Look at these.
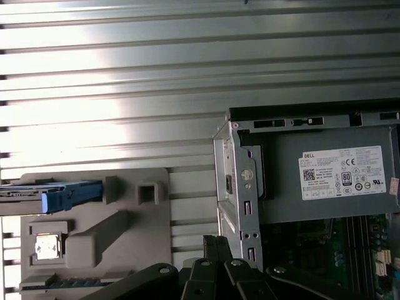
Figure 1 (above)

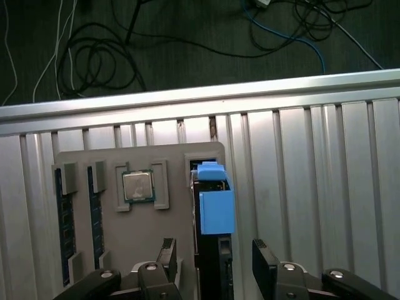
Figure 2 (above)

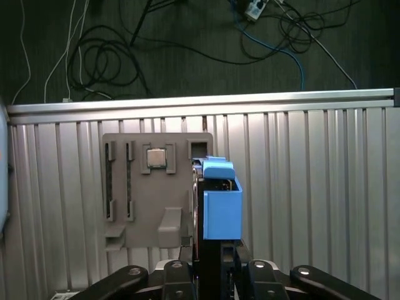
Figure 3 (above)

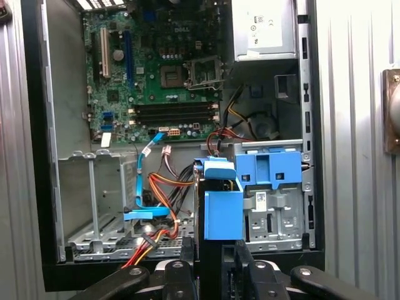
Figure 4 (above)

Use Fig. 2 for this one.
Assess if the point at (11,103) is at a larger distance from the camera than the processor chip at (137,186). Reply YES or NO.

YES

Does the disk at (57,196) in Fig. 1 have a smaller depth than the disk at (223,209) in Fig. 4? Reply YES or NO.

NO

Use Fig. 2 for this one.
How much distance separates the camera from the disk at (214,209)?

~14.9cm

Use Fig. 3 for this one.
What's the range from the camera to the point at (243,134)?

~48.2cm

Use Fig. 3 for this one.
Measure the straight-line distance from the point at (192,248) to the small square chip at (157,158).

~33.2cm

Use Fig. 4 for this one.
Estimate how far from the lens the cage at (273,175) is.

~30.6cm

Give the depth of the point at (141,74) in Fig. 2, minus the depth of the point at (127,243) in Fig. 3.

66.9cm

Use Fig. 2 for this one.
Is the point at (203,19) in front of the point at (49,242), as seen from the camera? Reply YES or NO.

NO

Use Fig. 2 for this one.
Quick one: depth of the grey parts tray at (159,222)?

~30.2cm

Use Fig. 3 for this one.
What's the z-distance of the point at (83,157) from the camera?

~47.0cm

